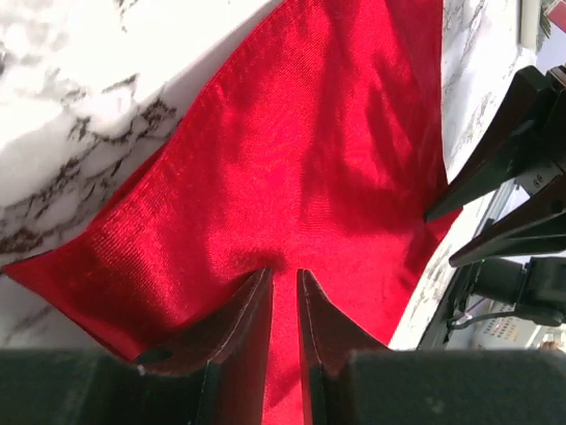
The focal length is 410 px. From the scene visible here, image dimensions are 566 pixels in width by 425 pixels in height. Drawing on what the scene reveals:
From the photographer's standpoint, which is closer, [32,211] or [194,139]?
[32,211]

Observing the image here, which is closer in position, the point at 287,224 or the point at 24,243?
the point at 24,243

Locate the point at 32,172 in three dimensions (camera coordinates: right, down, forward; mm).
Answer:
(-49, -8, 81)

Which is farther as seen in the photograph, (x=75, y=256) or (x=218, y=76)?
(x=218, y=76)

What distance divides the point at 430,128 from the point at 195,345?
22.9 cm

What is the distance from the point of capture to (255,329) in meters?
0.111

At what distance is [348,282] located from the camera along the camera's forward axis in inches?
8.75

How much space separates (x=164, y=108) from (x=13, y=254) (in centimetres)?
4.7

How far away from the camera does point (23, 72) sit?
0.076 m

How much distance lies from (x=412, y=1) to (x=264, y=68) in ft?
0.368

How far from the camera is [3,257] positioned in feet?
0.264

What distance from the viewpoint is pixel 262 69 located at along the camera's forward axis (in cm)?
12.6

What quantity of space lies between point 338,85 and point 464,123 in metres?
0.235

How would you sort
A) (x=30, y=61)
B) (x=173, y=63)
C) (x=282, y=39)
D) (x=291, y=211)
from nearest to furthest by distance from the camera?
(x=30, y=61)
(x=173, y=63)
(x=282, y=39)
(x=291, y=211)

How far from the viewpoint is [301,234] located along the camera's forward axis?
6.59 inches

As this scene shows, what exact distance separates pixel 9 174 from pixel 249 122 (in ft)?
0.220

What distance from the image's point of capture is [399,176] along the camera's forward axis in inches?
9.47

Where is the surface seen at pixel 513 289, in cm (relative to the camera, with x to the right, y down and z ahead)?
(31.3, 10.5, 53.3)

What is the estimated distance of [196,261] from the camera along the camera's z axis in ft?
0.398

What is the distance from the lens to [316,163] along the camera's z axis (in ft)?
0.539

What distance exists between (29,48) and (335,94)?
111 mm

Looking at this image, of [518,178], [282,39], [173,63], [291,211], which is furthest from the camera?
[518,178]

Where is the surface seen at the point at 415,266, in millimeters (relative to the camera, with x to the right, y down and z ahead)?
(102, 42, 307)
